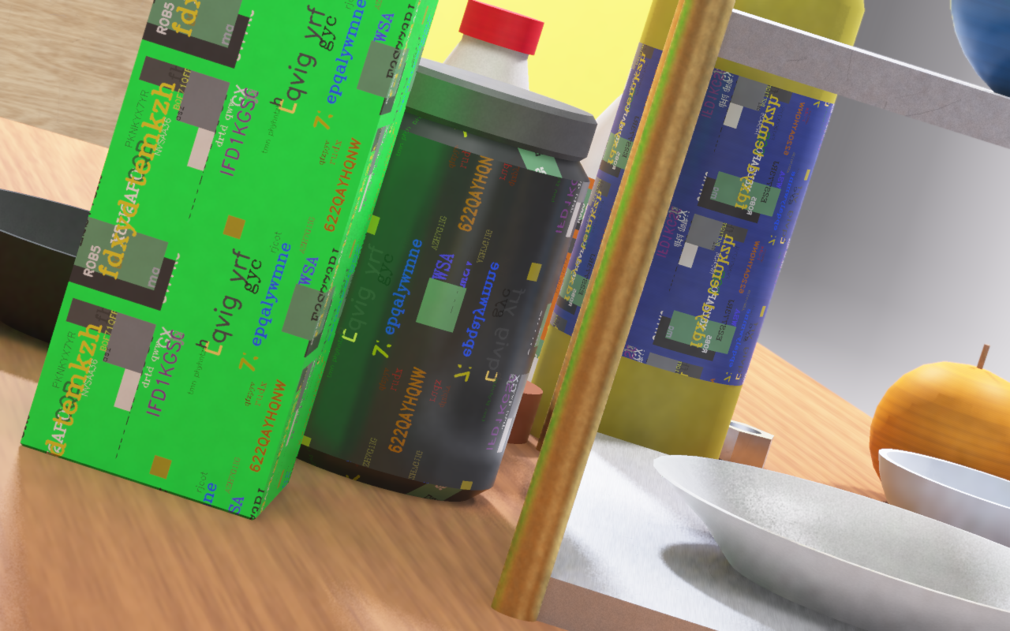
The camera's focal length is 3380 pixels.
The estimated depth of the nut @ (746,445) from the camera is 134.7 centimeters.
Between the jar @ (450,287) and the nut @ (746,445), the distance is 34.2 centimeters.
The distance from the camera to the jar @ (450,287) is 103.0 centimeters.
The estimated depth of pixel (61,255) from the camera is 107.7 centimeters.
Pixel (999,85) sits 104.4 centimeters from the camera.
Of pixel (975,486) and pixel (363,77), the one nearer the lens is pixel (363,77).
Of pixel (137,80) and pixel (581,237), the camera is closer to pixel (137,80).
Pixel (137,80) and pixel (975,486) are 51.5 centimeters apart.
